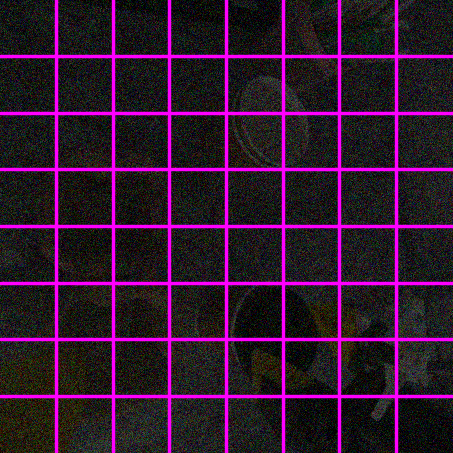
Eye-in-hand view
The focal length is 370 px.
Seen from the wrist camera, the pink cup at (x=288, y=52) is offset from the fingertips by 2.2 cm right.
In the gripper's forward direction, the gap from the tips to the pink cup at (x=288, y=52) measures 40.4 cm.
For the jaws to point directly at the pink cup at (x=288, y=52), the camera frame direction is up.
